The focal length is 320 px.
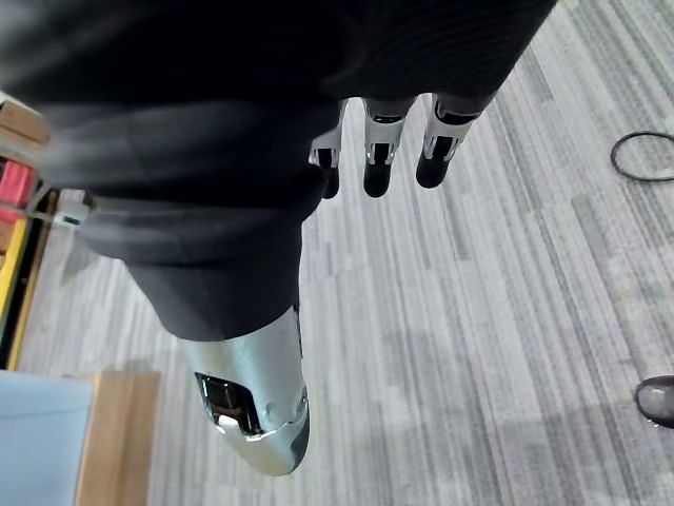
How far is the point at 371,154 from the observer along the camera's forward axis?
159 mm

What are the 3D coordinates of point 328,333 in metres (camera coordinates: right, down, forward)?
(-0.003, 0.175, 0.802)

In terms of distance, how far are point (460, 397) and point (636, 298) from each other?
318 mm

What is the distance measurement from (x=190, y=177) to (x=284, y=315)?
3.0cm

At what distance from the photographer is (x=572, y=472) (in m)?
0.47

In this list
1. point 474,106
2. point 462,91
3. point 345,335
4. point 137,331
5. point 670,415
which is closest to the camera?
point 462,91

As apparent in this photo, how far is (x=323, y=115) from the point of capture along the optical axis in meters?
0.05

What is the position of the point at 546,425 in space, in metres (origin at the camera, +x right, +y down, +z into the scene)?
(0.347, 0.258, 0.507)

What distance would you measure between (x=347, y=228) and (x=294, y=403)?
0.80 m

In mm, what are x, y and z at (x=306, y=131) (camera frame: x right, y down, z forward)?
(-3, -20, 49)

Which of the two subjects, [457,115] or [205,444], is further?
[205,444]

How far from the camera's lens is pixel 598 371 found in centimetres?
48.9

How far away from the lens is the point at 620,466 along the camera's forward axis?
445mm

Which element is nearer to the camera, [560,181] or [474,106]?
[474,106]

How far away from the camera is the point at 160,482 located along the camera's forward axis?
1.07 metres

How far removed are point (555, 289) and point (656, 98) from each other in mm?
388

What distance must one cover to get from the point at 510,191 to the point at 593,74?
279 mm

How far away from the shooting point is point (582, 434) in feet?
1.57

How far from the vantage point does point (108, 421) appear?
3.334ft

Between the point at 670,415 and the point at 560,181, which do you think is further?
the point at 560,181

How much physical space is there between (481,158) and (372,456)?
670 mm

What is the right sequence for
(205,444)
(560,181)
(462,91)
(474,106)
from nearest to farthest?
(462,91) → (474,106) → (560,181) → (205,444)

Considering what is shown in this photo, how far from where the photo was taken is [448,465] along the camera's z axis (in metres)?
0.57
